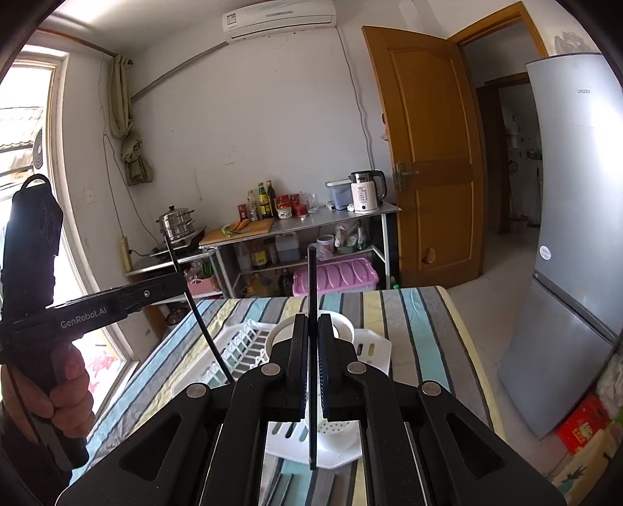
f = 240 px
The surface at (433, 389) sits 0.2 feet from the camera.
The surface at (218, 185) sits 5.3 feet from the camera.
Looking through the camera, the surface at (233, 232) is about 4.6 feet away.
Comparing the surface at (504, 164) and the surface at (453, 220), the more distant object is the surface at (504, 164).
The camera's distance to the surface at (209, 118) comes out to 4.7 feet.
